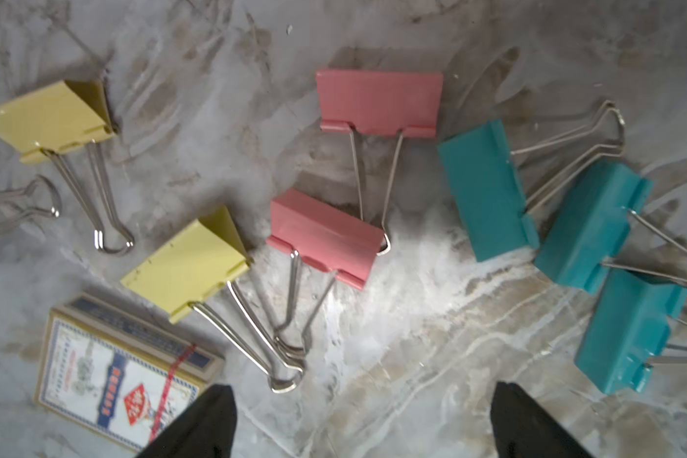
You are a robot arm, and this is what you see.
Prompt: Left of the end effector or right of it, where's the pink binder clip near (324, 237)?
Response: left

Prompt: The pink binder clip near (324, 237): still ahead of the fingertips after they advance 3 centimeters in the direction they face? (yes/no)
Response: yes

